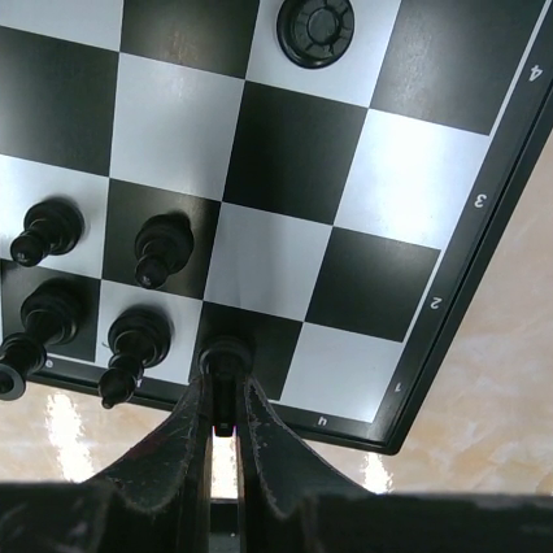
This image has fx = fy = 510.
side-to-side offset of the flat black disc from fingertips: right by 0.021 m
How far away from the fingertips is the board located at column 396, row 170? roughly 0.075 m
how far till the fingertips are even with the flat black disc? roughly 0.042 m
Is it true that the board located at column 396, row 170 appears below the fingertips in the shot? no
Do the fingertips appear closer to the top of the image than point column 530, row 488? yes
